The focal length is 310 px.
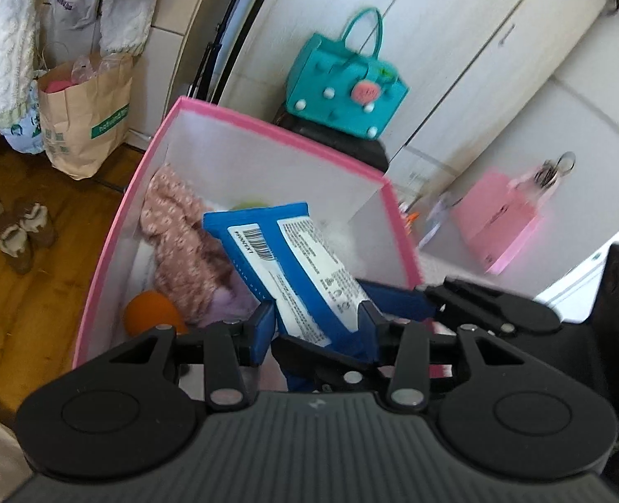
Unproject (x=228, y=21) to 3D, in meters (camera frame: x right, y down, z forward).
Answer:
(-0.283, -0.780, 0.811)

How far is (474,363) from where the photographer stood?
2.78 inches

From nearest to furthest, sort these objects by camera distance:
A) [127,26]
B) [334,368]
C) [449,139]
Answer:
[334,368]
[127,26]
[449,139]

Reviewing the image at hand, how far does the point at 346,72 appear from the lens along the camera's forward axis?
66.3 cm

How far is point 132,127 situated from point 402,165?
1.101m

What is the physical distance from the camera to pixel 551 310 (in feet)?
0.452

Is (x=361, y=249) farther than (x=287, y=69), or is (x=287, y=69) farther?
(x=287, y=69)

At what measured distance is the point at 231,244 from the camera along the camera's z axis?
0.175 meters

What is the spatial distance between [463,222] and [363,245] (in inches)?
37.18

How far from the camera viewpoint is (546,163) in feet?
2.556

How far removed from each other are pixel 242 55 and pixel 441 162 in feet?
2.847

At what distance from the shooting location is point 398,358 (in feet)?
0.264

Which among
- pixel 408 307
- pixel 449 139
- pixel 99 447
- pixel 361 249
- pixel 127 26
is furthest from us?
pixel 449 139

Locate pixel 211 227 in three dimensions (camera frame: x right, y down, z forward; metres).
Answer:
(-0.058, -0.014, 0.177)

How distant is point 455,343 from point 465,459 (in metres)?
0.060

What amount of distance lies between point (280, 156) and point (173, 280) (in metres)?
0.133

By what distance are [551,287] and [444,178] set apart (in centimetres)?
67.6

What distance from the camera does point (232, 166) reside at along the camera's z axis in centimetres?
25.4

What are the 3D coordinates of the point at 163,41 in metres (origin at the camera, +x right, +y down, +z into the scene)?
(-0.489, -0.684, 0.758)

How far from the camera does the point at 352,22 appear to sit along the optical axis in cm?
68.1

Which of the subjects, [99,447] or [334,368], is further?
[334,368]

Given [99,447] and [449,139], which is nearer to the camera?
[99,447]

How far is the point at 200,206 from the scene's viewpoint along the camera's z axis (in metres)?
0.236
